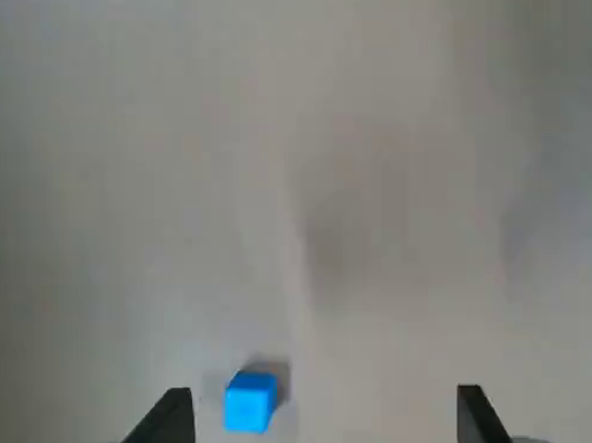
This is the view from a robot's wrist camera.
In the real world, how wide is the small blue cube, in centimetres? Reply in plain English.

About 2.2cm.

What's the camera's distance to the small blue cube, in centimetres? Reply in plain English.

I'd say 20.7cm.

